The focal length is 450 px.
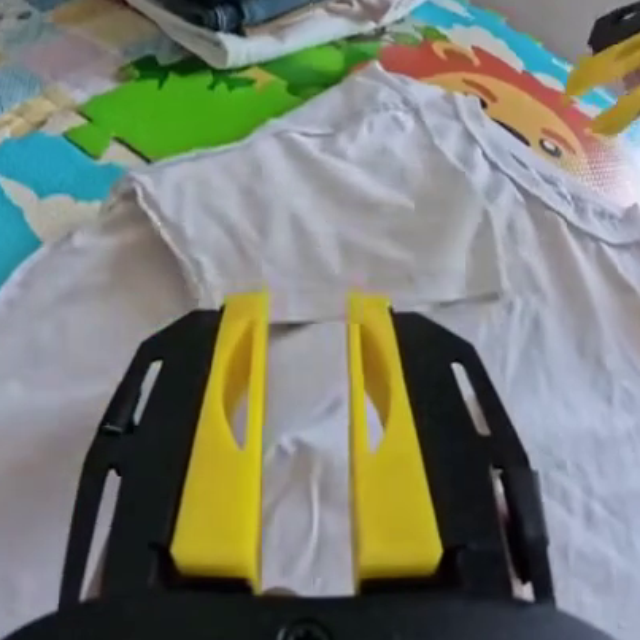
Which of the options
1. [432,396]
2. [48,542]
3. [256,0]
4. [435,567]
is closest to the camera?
[435,567]

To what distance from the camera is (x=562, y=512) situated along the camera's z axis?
0.818 feet

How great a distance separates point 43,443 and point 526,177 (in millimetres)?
463

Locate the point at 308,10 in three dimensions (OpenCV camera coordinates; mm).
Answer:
(-13, -354, 438)

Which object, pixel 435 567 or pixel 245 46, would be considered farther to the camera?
pixel 245 46

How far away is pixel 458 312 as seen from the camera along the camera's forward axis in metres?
0.307

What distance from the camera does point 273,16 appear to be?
410mm

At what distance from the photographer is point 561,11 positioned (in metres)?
1.205

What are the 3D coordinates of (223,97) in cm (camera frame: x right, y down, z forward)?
(-9.3, -21.0, 38.7)

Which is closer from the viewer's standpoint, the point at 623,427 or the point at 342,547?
the point at 342,547

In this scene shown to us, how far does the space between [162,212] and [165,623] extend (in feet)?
0.877

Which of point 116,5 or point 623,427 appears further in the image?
point 116,5

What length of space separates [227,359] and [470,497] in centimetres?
5.7

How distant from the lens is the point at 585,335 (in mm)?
329

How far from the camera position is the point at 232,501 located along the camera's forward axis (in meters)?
0.070

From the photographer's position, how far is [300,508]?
9.18 inches

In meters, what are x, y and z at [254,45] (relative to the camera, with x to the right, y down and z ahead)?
(-0.069, -0.284, 0.408)

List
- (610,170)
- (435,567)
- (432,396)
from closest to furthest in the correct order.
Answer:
1. (435,567)
2. (432,396)
3. (610,170)

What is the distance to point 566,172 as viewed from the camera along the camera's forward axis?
457 millimetres

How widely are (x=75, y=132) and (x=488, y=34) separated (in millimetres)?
673

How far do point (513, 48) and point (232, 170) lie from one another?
0.618 metres

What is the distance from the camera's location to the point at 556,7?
1203 mm

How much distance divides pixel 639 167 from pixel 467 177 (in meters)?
0.381
